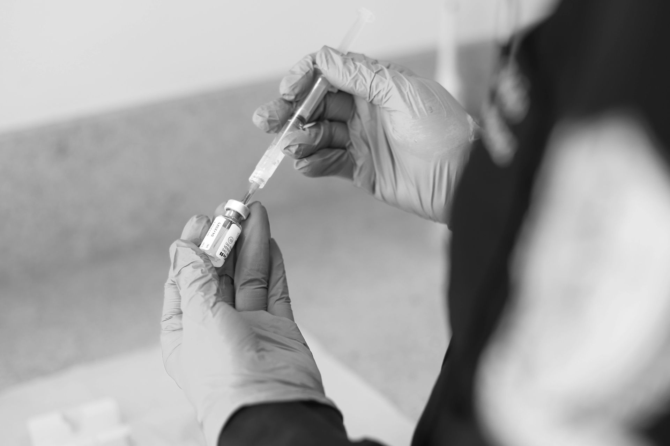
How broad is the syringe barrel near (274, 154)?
1.0cm

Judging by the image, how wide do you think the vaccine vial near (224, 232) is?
1.4cm

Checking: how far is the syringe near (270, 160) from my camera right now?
50.8cm

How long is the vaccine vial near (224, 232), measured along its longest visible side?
3.3cm

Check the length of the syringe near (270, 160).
15.5cm

